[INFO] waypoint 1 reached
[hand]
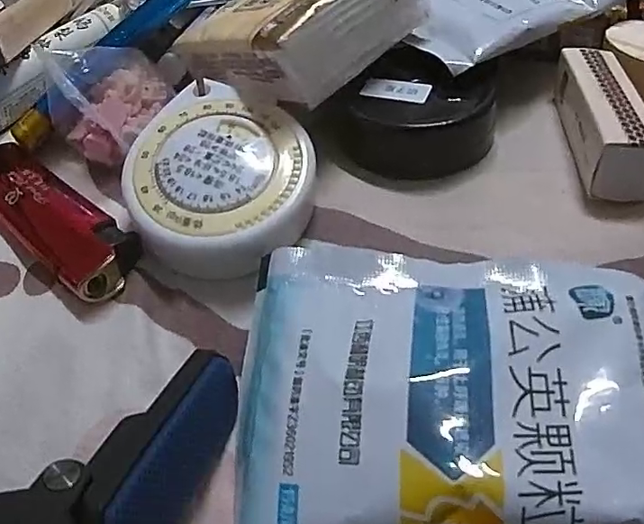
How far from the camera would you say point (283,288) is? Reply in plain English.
Roughly 116 mm from the viewpoint.
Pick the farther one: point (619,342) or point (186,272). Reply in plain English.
It's point (186,272).
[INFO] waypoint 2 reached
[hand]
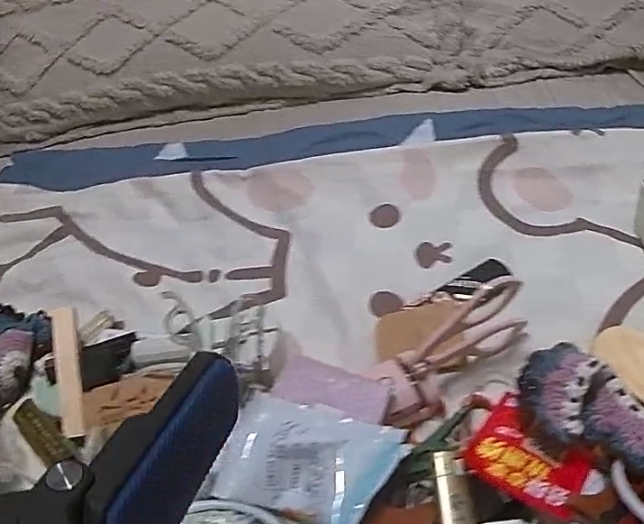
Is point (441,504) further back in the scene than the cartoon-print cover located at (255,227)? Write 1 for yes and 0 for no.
0
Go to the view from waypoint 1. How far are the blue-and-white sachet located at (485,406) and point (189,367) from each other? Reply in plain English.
Estimated: 57 mm.
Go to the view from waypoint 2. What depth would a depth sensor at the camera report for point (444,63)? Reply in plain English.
Depth: 617 mm.
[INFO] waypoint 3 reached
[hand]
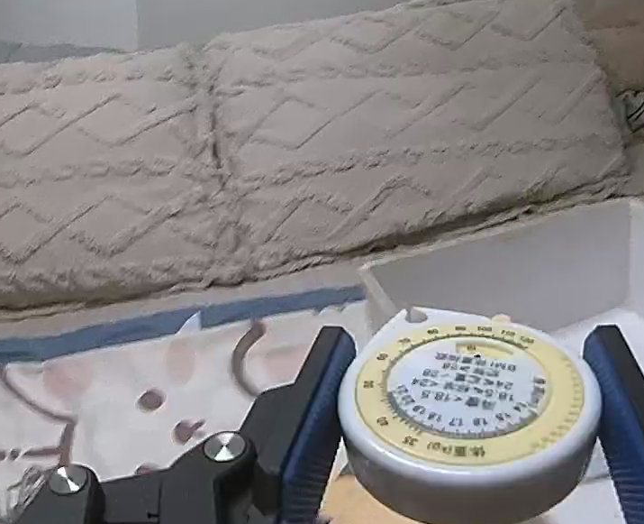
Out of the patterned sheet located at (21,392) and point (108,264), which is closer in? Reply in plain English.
The patterned sheet located at (21,392), by the look of it.
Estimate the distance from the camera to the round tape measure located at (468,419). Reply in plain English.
Its depth is about 92 mm.
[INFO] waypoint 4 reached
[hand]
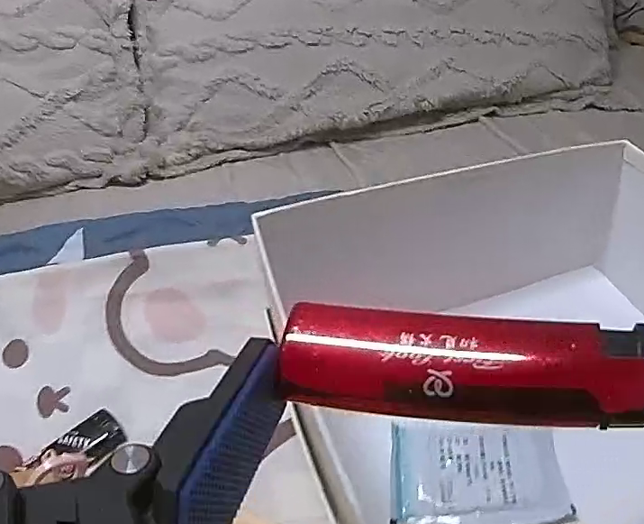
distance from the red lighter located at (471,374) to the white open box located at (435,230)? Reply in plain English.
My estimate is 239 mm.
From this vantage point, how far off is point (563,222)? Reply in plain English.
362 mm, roughly.
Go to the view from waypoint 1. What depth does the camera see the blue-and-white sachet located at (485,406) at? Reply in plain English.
Its depth is about 92 mm.
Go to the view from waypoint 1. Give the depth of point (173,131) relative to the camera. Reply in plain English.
It's roughly 142 mm from the lens.
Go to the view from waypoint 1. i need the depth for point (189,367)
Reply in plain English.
That's 107 mm.
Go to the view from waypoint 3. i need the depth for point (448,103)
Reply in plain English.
792 mm or so.
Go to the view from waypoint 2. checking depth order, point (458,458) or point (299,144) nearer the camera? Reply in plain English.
It's point (458,458).
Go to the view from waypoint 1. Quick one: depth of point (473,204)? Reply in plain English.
The camera is 138 mm from point (473,204).
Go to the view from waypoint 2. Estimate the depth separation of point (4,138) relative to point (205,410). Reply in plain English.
Depth difference is 544 mm.
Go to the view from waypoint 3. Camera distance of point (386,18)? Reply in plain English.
Maybe 826 mm.
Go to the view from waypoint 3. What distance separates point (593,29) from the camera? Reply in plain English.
The camera is 1065 mm from point (593,29).
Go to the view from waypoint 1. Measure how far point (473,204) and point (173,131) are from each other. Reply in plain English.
Estimated: 82 mm.
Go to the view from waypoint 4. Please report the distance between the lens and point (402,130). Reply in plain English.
Estimated at 638 mm.
